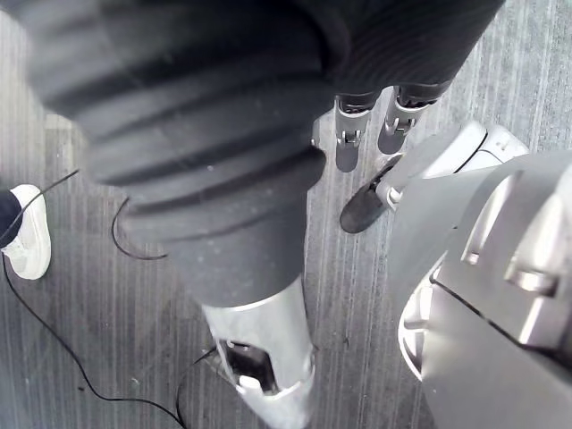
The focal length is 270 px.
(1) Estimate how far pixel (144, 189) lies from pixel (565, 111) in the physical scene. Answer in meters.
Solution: 0.768
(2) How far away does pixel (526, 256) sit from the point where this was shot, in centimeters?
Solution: 6.4
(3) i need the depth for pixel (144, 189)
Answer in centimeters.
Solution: 5.1
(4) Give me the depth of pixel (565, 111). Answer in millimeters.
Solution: 507
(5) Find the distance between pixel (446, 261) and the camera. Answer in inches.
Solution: 3.9
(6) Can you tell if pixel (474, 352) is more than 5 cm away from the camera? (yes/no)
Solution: yes
